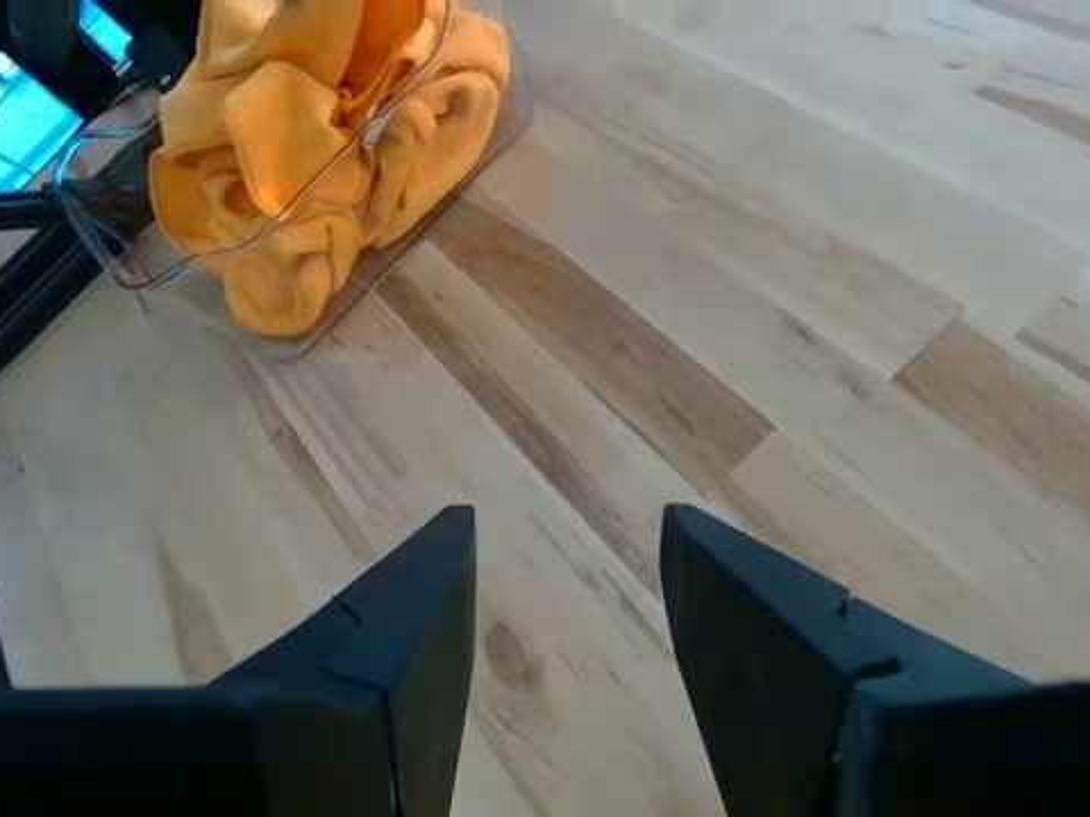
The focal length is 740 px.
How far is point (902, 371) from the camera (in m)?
0.304
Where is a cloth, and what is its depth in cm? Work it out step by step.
Pixel: (303, 66)
Edge pixels: (174, 90), (437, 203)
Size in the image = sqrt((437 - 174)^2 + (203 - 90)^2) = 286 px
Physical size: about 14.8 cm
Distance from the camera = focal length * physical size / size in the image = 740 * 14.8 / 286 = 38.3 cm
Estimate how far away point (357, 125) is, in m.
0.380
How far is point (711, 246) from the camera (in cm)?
36.4
